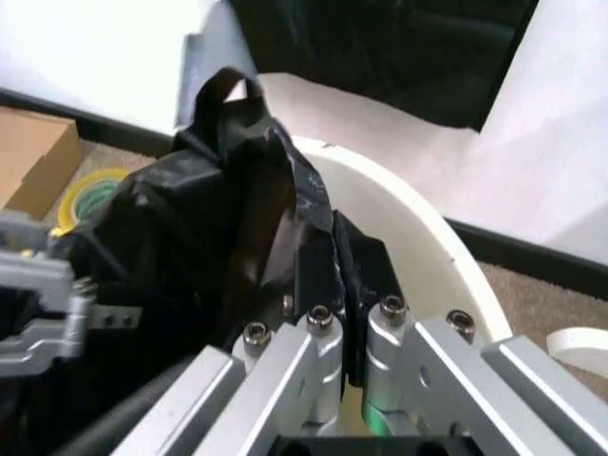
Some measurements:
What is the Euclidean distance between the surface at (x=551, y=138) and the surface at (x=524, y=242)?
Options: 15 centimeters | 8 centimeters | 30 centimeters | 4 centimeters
15 centimeters
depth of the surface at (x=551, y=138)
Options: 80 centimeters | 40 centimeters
40 centimeters
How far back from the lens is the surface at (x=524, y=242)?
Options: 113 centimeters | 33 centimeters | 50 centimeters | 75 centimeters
50 centimeters
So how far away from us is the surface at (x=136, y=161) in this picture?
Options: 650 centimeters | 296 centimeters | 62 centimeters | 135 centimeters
62 centimeters
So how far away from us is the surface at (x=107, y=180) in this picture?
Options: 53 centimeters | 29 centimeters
53 centimeters
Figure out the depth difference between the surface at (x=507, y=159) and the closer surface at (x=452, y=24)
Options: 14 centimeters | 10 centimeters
14 centimeters
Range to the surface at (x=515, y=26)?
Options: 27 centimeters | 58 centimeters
27 centimeters
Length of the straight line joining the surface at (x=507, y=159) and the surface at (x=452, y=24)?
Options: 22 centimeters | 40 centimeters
22 centimeters
